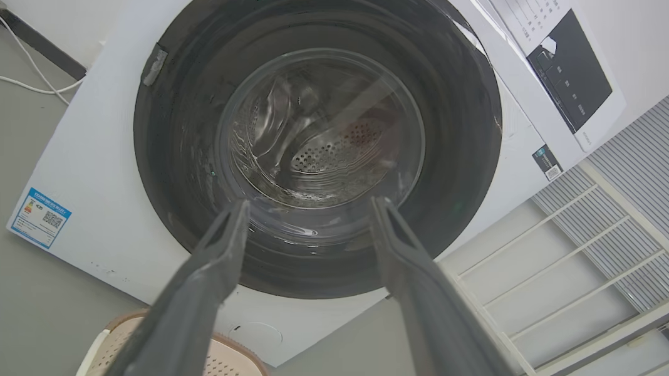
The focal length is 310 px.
door pixel = (178, 128)
pixel of the pale slatted rack = (574, 272)
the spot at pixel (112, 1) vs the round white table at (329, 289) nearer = not found
the spot at pixel (488, 261) camera range = 1.770 m
